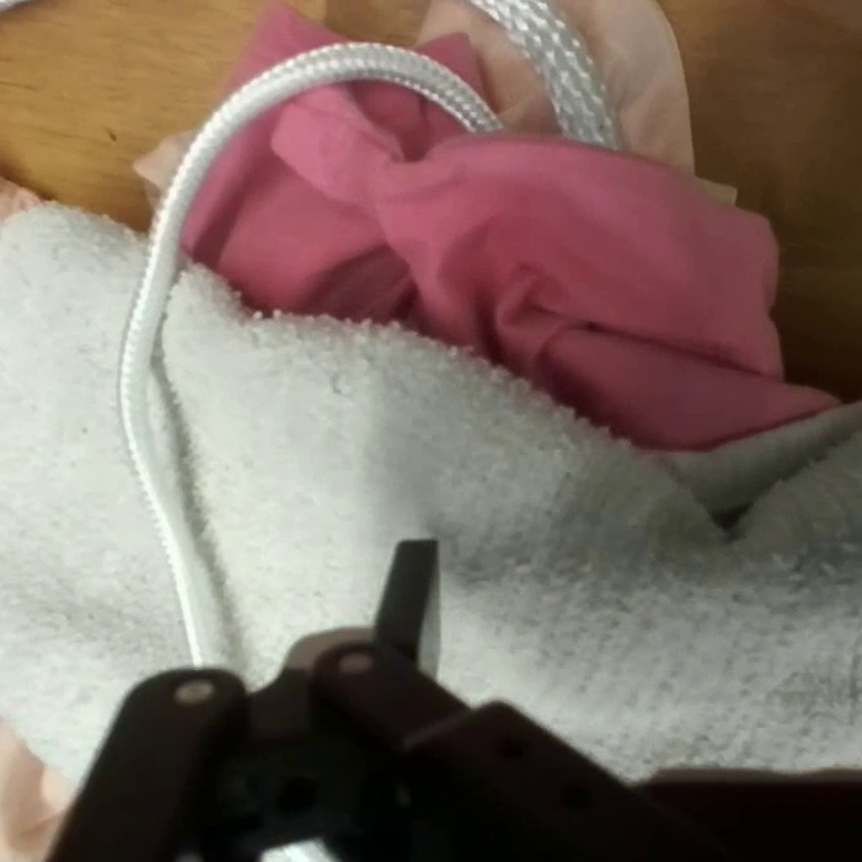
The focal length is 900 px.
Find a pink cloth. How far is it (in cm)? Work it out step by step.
Location: (560, 272)
Endpoints: (223, 153), (778, 349)
Apparent size = √((778 - 223)² + (349 - 153)²) = 589 px
Physical size ≈ 11.6 cm
Depth = focal length · physical size / apparent size = 900 · 11.6 / 589 = 17.7 cm
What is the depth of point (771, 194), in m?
0.240
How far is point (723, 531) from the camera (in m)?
0.168
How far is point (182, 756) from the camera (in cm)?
9.5
